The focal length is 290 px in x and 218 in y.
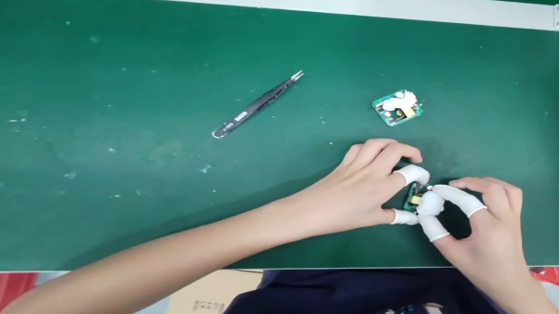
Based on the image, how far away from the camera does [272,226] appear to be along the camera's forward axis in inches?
10.34

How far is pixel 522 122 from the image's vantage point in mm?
256

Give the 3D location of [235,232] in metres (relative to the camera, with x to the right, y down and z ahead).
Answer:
(-0.034, 0.085, 0.272)

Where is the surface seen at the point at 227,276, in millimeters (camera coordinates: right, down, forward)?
(-138, 467, 944)

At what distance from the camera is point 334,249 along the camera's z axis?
0.292 m

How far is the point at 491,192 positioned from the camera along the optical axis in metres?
0.211

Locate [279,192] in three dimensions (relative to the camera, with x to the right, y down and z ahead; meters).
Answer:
(0.002, 0.048, 0.311)

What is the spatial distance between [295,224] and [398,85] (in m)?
0.211

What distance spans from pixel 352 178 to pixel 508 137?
0.624ft

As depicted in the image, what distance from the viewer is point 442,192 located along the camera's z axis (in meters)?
0.247

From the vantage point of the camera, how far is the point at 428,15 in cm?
28.6

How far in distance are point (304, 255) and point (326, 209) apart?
0.290ft

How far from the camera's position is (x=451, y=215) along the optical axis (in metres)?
0.262

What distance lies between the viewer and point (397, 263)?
0.282 m

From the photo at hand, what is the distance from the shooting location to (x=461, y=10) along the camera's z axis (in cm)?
28.0
